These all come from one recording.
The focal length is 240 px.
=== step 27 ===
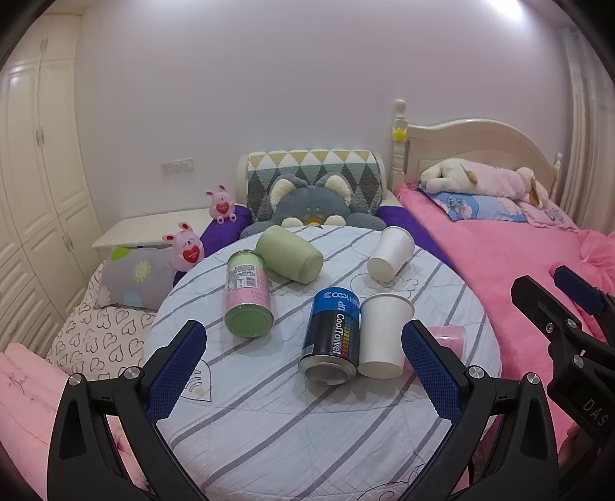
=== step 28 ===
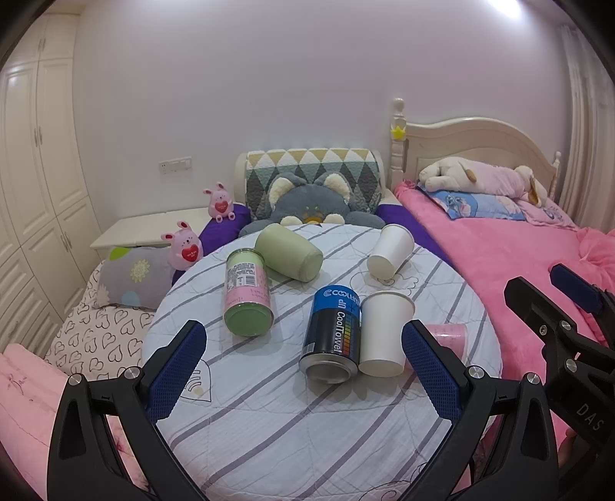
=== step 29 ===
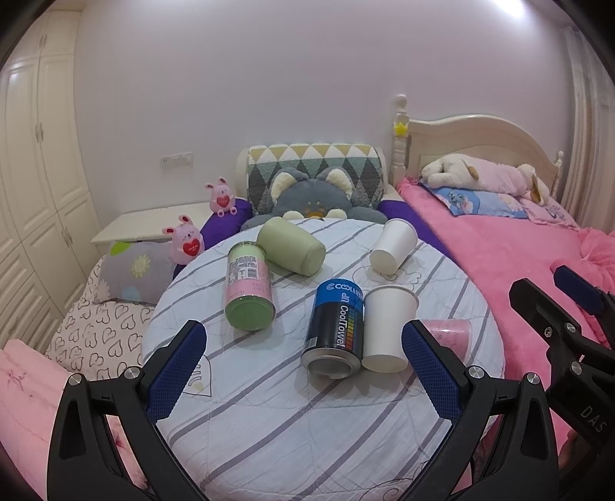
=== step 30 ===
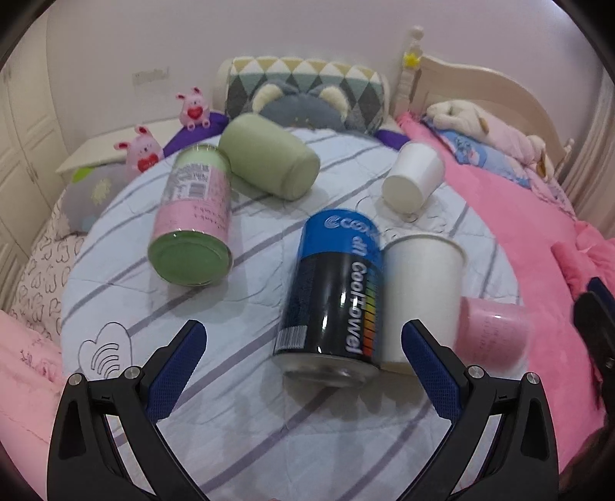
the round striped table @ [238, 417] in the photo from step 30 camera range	12.4 cm.
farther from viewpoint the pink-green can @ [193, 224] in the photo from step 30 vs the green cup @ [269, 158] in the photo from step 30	The green cup.
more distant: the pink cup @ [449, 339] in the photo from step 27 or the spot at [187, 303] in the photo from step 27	The spot at [187, 303] in the photo from step 27.
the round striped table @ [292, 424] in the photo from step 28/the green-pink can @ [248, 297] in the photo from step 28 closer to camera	The round striped table.
